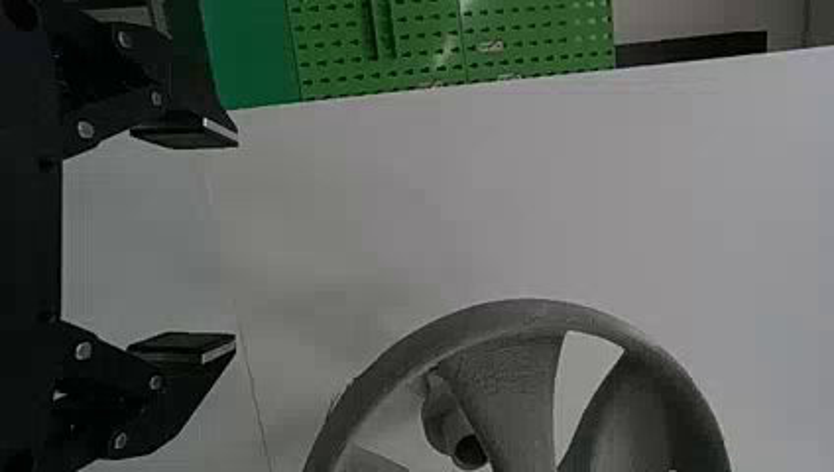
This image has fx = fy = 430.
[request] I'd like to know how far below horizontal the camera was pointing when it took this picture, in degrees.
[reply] 79
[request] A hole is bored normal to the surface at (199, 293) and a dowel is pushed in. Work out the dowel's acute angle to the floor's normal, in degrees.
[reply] 0
